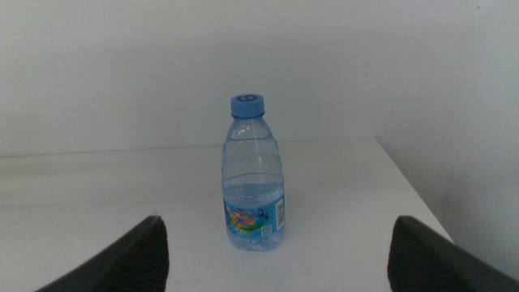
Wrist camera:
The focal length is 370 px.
Ignore everything else; how wide is the bottle at 253,186? A rough figure will do.
Roughly 6 cm.
How far is the bottle at 253,186 from me, looking through this camera? A rough figure will do.
Roughly 36 cm.
How long is the bottle at 253,186 in actual size? A rough figure will do.
Roughly 17 cm.
